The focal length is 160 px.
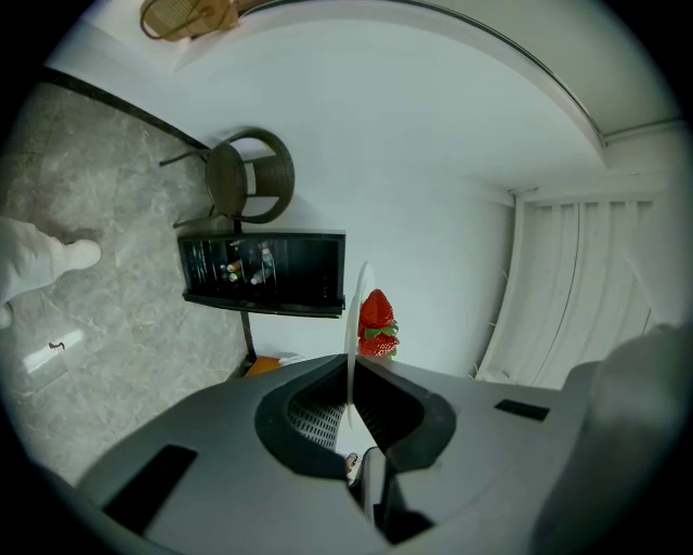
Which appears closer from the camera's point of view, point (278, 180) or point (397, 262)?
point (278, 180)

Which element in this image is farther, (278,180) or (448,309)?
(448,309)

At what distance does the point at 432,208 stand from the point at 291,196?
1107mm

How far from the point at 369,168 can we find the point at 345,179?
20.8 cm

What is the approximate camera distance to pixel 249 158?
85.3cm

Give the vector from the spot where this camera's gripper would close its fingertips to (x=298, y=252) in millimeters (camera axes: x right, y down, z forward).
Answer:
(-340, -219, 942)

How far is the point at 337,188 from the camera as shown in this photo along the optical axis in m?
1.18

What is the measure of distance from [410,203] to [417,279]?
644 mm

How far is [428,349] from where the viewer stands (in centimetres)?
154.1

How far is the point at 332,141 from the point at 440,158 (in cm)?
79.8

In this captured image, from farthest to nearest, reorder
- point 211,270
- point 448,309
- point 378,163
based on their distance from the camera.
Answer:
1. point 448,309
2. point 378,163
3. point 211,270

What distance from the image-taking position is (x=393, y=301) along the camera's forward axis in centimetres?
141.5

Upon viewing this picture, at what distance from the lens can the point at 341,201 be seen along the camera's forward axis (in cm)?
121.2

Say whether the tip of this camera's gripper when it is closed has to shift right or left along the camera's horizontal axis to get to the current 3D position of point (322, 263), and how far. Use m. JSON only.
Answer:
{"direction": "left", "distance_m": 0.184}

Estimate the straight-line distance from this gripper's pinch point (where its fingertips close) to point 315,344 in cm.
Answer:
156.5

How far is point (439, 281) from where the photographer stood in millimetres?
1370

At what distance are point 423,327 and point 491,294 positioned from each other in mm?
838

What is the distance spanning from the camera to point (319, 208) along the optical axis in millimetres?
1227

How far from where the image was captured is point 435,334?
58.97 inches

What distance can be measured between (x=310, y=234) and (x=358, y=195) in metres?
0.69

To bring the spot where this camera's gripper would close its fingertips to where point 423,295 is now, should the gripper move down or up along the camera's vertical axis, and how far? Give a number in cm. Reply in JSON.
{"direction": "down", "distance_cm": 11.5}

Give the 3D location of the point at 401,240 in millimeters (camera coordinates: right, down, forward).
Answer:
(434, -303, 1288)

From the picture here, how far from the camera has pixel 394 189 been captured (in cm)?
118.3

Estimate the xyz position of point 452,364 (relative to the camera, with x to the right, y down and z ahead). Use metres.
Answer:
(1.226, 1.040, 1.605)

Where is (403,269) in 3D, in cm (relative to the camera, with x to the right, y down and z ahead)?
(46.8, -6.5, 134.7)

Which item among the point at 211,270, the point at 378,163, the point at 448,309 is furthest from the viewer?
the point at 448,309
